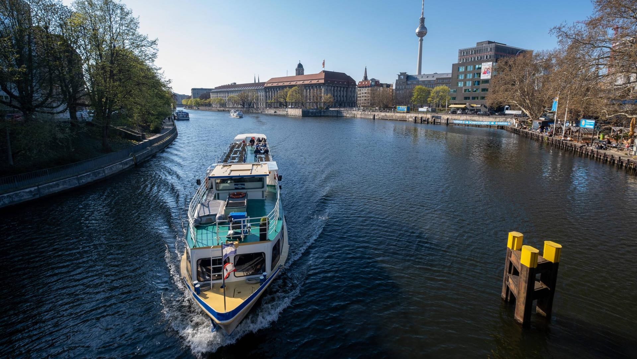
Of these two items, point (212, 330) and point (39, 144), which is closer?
point (212, 330)

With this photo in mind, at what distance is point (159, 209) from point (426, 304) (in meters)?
24.6

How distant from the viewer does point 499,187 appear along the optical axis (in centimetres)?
3766

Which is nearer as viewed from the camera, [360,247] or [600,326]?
[600,326]

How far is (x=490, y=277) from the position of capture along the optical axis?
1908 centimetres

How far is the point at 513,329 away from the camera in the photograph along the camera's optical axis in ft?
49.3

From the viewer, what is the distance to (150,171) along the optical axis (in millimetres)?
46656

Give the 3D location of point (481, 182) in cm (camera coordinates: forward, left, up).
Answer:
(4022, -1989, -34)

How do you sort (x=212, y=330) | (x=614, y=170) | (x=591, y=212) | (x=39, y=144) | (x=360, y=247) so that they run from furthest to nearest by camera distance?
(x=614, y=170) → (x=39, y=144) → (x=591, y=212) → (x=360, y=247) → (x=212, y=330)

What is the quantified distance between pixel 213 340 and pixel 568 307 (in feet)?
56.1

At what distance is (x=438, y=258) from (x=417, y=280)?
10.4 ft

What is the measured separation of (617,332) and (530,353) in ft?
15.3

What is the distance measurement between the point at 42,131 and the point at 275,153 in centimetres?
3478

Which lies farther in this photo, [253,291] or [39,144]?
[39,144]

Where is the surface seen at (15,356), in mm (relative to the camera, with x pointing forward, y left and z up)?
(13641, 12497, -7307)

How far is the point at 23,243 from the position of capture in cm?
2344

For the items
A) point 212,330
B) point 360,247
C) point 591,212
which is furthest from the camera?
point 591,212

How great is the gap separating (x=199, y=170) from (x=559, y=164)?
54497 millimetres

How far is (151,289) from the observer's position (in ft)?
59.4

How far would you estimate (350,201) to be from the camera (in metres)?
33.2

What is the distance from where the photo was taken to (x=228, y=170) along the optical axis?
2353cm

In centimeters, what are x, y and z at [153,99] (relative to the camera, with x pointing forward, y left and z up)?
(6141, 3067, 1495)

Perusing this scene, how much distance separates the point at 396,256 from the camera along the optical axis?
21891 millimetres
